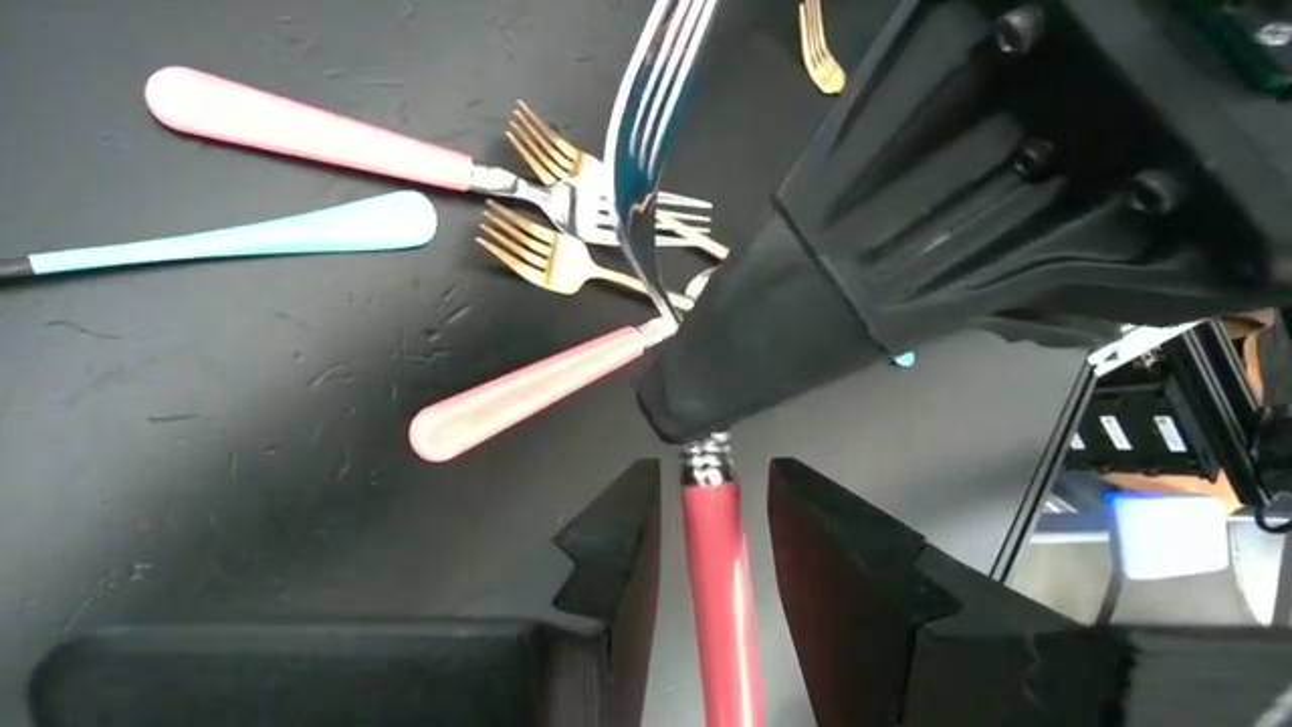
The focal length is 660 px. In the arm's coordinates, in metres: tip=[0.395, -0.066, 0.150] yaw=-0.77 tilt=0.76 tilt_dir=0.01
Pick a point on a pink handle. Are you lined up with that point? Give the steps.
Pink handle: at (208, 108)
Spot straight below the gripper: (712, 484)
Offset right in the image ~ -0.081 m
Offset up in the image ~ 0.112 m
Image right, in the arm's axes = (cos(yaw), sin(yaw)) = (cos(-0.77), sin(-0.77)) = (0.718, -0.696)
Image up, in the arm's axes = (-sin(yaw), cos(yaw)) = (0.696, 0.718)
Move = offset right * image right + offset up * image up = -0.081 * (0.718, -0.696) + 0.112 * (0.696, 0.718) = (0.020, 0.137) m
Goal = tip + move = (0.395, -0.066) + (0.020, 0.137) = (0.415, 0.071) m
Length of the move = sqrt(0.020**2 + 0.137**2) = 0.138 m
Lined up (within 0.02 m)? 0.138 >= 0.02, so no
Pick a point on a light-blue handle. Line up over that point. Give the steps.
Light-blue handle: at (384, 223)
Spot straight below the gripper: (712, 484)
Offset right in the image ~ -0.028 m
Offset up in the image ~ 0.087 m
Image right, in the arm's axes = (cos(yaw), sin(yaw)) = (cos(-0.77), sin(-0.77)) = (0.718, -0.696)
Image up, in the arm's axes = (-sin(yaw), cos(yaw)) = (0.696, 0.718)
Move = offset right * image right + offset up * image up = -0.028 * (0.718, -0.696) + 0.087 * (0.696, 0.718) = (0.040, 0.082) m
Goal = tip + move = (0.395, -0.066) + (0.040, 0.082) = (0.435, 0.016) m
Length of the move = sqrt(0.040**2 + 0.082**2) = 0.091 m
Lined up before moving (within 0.02 m)? 0.091 >= 0.02, so no
